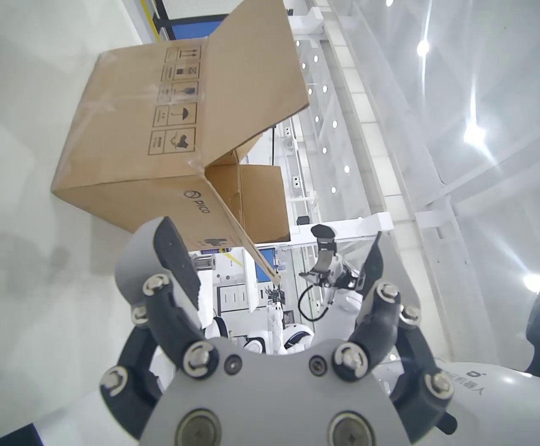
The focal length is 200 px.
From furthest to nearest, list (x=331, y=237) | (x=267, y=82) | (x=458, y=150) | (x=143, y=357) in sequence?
(x=458, y=150) → (x=331, y=237) → (x=267, y=82) → (x=143, y=357)

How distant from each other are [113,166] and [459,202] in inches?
184.69

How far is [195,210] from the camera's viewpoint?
26.0 cm

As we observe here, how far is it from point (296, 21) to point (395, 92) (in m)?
3.825

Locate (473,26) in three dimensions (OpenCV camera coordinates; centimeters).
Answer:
(312.2, -309.8, 262.4)

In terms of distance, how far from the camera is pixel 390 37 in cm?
418.2

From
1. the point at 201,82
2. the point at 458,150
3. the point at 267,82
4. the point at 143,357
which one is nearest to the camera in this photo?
the point at 143,357

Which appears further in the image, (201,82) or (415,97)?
(415,97)

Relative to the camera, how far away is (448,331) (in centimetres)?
364.6

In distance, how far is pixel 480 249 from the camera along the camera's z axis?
10.153 ft

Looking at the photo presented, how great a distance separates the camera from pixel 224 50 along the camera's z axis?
22.3 cm

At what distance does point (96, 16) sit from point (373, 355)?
49.3cm

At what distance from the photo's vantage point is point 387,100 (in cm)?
452.2

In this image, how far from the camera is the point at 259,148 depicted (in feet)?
12.439

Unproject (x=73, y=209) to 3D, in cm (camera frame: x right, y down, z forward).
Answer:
(-23.6, -1.5, 22.2)

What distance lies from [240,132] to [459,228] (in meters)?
4.638

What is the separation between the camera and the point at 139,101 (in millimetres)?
227

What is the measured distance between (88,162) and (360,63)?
678.1cm

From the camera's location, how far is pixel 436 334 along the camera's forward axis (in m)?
3.687

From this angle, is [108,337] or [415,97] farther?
[415,97]

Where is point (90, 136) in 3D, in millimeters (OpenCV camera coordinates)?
(-207, -96, 213)

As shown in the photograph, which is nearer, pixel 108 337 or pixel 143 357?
pixel 143 357

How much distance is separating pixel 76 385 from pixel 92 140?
0.269 meters
